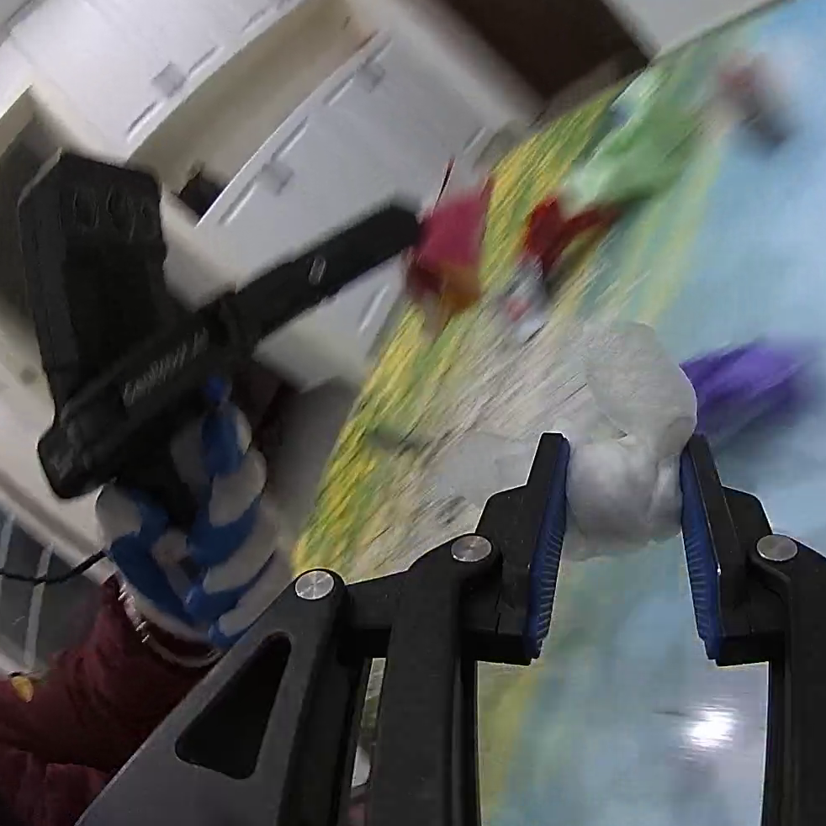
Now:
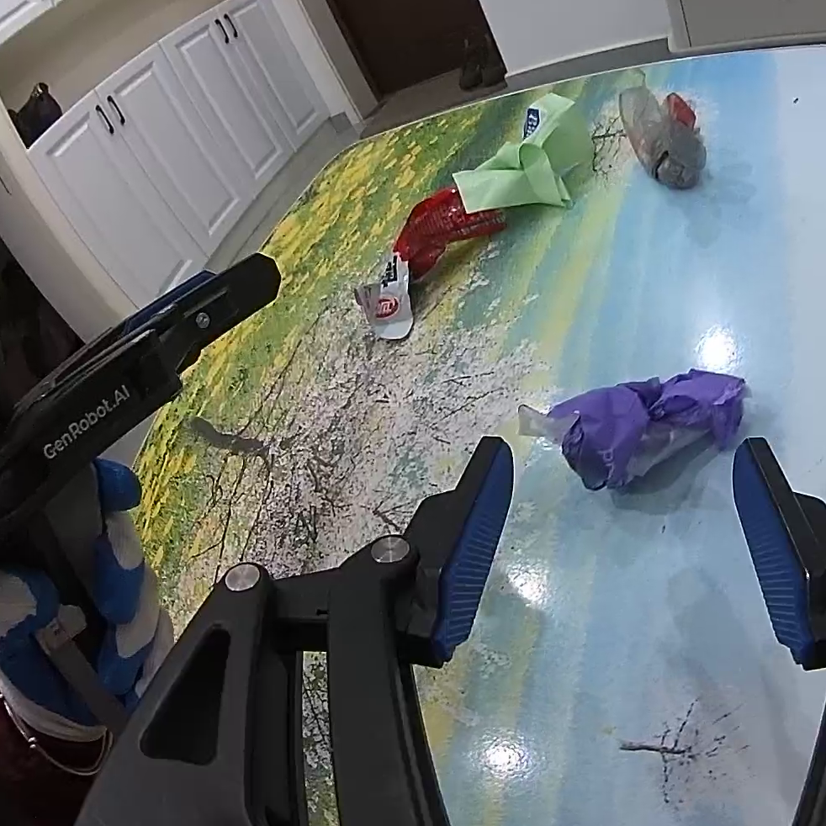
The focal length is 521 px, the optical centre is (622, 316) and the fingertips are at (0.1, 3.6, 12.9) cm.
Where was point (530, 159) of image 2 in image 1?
[636, 141]
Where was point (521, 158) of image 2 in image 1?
[629, 141]
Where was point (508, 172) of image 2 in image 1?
[617, 158]
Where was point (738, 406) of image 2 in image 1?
[808, 376]
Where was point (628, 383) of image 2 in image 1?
[685, 362]
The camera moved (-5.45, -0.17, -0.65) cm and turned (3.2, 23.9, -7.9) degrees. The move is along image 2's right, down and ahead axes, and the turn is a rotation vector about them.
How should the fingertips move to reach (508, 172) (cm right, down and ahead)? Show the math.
In image 1: (617, 158)
Lens distortion: small
Without the rotation = (617, 158) rotated by (-3.2, -23.9, 7.9) degrees = (411, 162)
Shift in x = 411 - 508 = -97 px
Pixels from centre = 411 - 622 = -211 px
Depth = (focal length · move right - pixels from centre · move ahead) / shift = (521 · (-5.45) - (-211) · (-0.65)) / (-97) = (-2839.45 - 137.15) / (-97) = -2976.6 / (-97) = 30.7 cm
Right of the camera ≈ -7.0 cm
Down from the camera ≈ -8.9 cm
From the fingertips = (right, down, depth) - fingertips = (-7.0, -8.9, 30.7) - (0.1, 3.6, 12.9) = (-7.1, -12.5, 17.8) cm
Between the fingers? no
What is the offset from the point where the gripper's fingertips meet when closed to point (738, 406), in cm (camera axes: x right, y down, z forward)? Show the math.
In image 1: (808, 376)
Lens distortion: small
Without the rotation = (808, 376) rotated by (-3.2, -23.9, 7.9) degrees = (573, 411)
Shift in x = 573 - 738 = -165 px
Pixels from centre = 573 - 622 = -49 px
Depth = (focal length · move right - pixels from centre · move ahead) / shift = (521 · (-5.45) - (-49) · (-0.65)) / (-165) = (-2839.45 - 31.85) / (-165) = -2871.3 / (-165) = 17.4 cm
Right of the camera ≈ 4.0 cm
Down from the camera ≈ 3.1 cm
From the fingertips = (right, down, depth) - fingertips = (4.0, 3.1, 17.4) - (0.1, 3.6, 12.9) = (3.9, -0.5, 4.5) cm
Between the fingers? no
